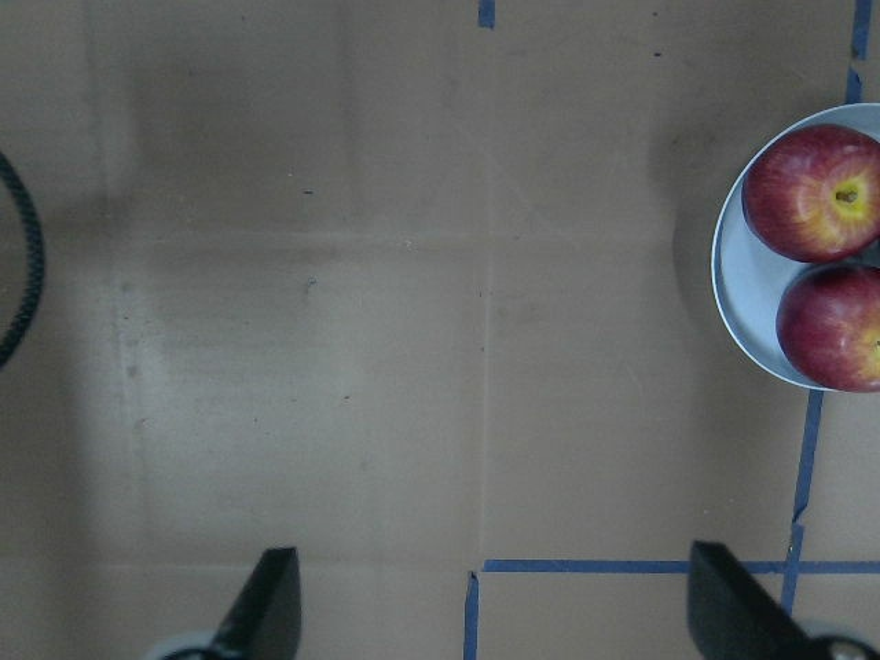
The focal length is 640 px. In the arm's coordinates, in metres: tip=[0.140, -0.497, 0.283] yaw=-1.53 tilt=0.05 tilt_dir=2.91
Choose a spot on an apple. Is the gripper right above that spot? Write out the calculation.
Apple: pixel (811, 191)
Spot straight below the gripper: (467, 358)
Offset right in the image ≈ 0.187 m
Offset up in the image ≈ 0.103 m
Image right, in the arm's axes = (cos(yaw), sin(yaw)) = (cos(-1.53), sin(-1.53)) = (0.041, -0.999)
Image up, in the arm's axes = (-sin(yaw), cos(yaw)) = (0.999, 0.041)
Move = offset right · image right + offset up · image up = 0.187 · (0.041, -0.999) + 0.103 · (0.999, 0.041) = (0.111, -0.183) m
New position = tip + move = (0.140, -0.497) + (0.111, -0.183) = (0.251, -0.680) m
Length of the move = √(0.111² + (-0.183)²) = 0.214 m
Lined up (within 0.02 m)? 0.214 ≥ 0.02, so no
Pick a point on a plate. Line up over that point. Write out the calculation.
Plate: pixel (752, 275)
Spot straight below the gripper: (467, 358)
Offset right in the image ≈ 0.186 m
Offset up in the image ≈ 0.054 m
Image right, in the arm's axes = (cos(yaw), sin(yaw)) = (cos(-1.53), sin(-1.53)) = (0.041, -0.999)
Image up, in the arm's axes = (-sin(yaw), cos(yaw)) = (0.999, 0.041)
Move = offset right · image right + offset up · image up = 0.186 · (0.041, -0.999) + 0.054 · (0.999, 0.041) = (0.062, -0.184) m
New position = tip + move = (0.140, -0.497) + (0.062, -0.184) = (0.202, -0.681) m
Length of the move = √(0.062² + (-0.184)²) = 0.194 m
Lined up already (within 0.02 m)? 0.194 ≥ 0.02, so no
